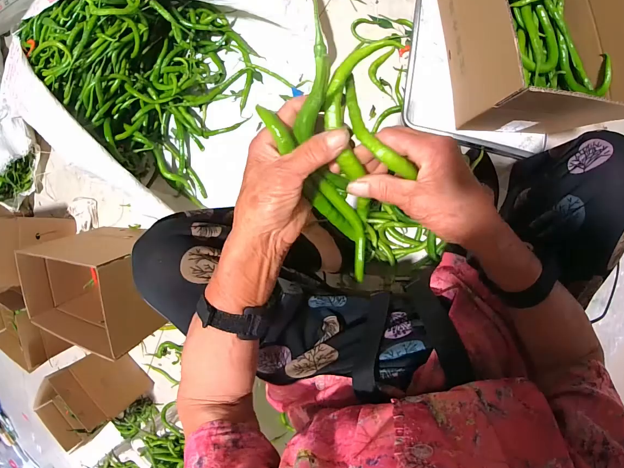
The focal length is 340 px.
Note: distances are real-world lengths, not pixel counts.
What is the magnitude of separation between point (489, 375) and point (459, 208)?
216 mm

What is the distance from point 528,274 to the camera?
0.757 feet

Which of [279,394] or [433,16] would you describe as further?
[433,16]

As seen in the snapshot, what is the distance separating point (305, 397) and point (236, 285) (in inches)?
8.70

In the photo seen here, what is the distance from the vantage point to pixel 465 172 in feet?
0.746

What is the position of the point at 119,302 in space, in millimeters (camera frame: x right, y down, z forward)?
(-358, 134, 542)

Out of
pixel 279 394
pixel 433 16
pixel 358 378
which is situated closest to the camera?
pixel 358 378

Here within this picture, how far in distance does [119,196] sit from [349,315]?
0.742 m

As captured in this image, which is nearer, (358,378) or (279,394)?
(358,378)

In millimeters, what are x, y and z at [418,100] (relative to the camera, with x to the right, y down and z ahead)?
(193, -238, 548)

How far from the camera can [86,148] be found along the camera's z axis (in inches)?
22.92

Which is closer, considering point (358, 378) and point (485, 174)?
point (358, 378)

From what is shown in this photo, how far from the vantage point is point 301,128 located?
0.252 metres

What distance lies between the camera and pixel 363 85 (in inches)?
25.24

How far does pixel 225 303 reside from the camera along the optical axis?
0.950 feet

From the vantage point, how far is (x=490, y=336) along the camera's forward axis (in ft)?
1.102

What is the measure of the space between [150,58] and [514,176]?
856 millimetres

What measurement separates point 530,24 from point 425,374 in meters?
0.463

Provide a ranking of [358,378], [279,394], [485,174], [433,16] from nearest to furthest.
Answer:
1. [358,378]
2. [279,394]
3. [433,16]
4. [485,174]

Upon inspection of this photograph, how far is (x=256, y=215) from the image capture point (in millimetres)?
262

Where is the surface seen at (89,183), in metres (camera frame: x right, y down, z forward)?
(-0.713, -0.148, 0.890)

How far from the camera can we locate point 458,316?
1.191 ft

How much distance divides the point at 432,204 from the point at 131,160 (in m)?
0.721
